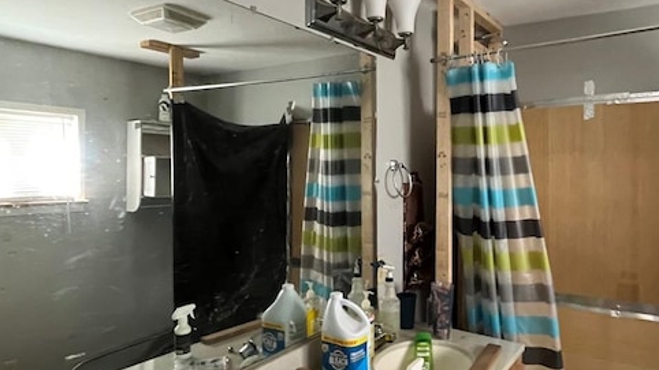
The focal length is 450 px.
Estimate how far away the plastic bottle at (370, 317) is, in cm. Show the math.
Edge pixels: (362, 293), (375, 351)
Real size ≈ 20.9 cm
Size in pixels = √((375 - 362)² + (351 - 293)²) = 59 px
Depth = focal length · real size / size in pixels = 450 · 20.9 / 59 = 159.4 cm
